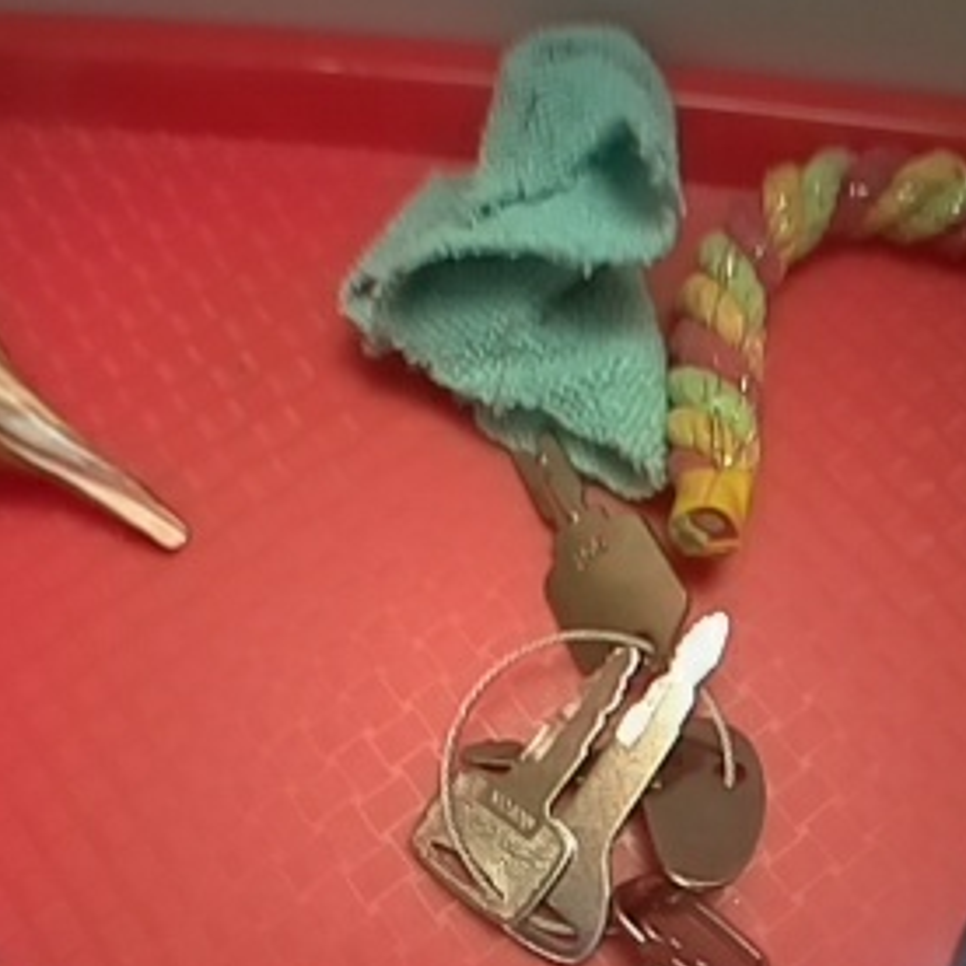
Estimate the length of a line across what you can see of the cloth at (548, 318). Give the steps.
Physical size ~ 6.0 cm
Opposite edges: (479, 419), (675, 134)
Size in the image = sqrt((675 - 479)**2 + (419 - 134)**2) = 346 px
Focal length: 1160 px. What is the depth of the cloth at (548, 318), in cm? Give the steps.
Distance from the camera = focal length * physical size / size in the image = 1160 * 6.0 / 346 = 20.1 cm
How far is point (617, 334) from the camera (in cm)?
21.1
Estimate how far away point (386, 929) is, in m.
0.191
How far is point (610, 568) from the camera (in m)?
0.204
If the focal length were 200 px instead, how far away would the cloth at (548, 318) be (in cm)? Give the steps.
Distance from the camera = focal length * physical size / size in the image = 200 * 6.0 / 346 = 3.5 cm
